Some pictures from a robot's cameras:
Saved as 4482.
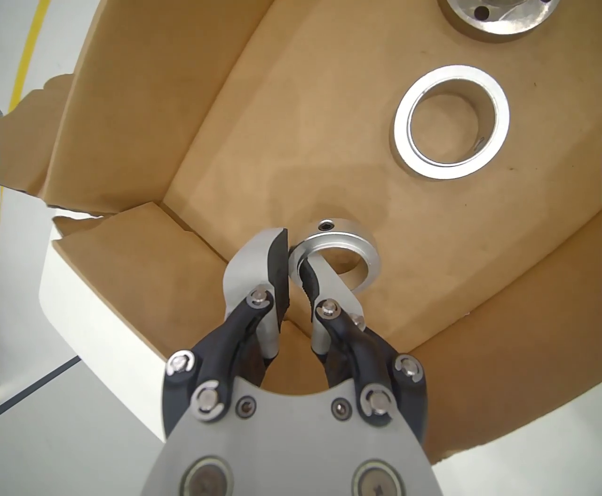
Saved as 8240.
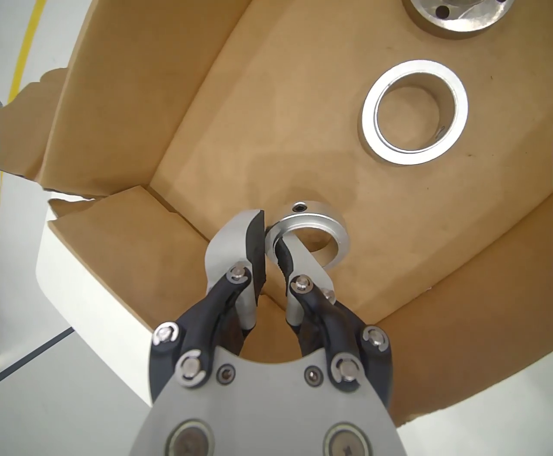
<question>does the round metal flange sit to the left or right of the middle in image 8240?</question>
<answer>right</answer>
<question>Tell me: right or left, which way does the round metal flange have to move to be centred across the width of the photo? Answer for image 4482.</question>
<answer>left</answer>
